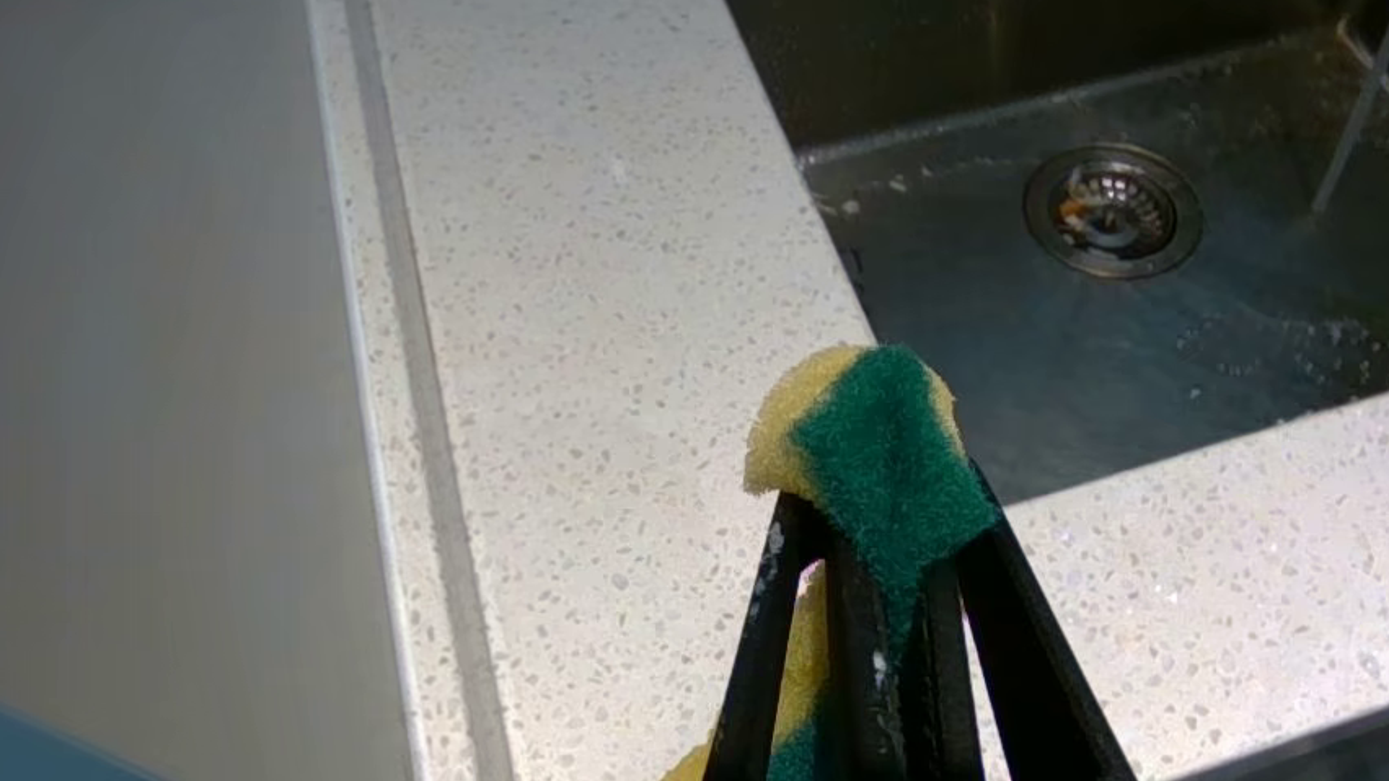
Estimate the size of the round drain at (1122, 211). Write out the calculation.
Physical size: about 11.4 cm
Edge pixels: (1024, 211), (1199, 211)
Size in pixels = 1199 - 1024 = 175 px
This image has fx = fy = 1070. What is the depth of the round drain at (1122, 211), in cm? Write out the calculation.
Depth = focal length * physical size / size in pixels = 1070 * 11.4 / 175 = 69.7 cm
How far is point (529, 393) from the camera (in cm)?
37.7
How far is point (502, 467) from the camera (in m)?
0.360
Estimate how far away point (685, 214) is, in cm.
41.9
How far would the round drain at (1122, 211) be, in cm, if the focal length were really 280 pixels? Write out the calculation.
Depth = focal length * physical size / size in pixels = 280 * 11.4 / 175 = 18.2 cm
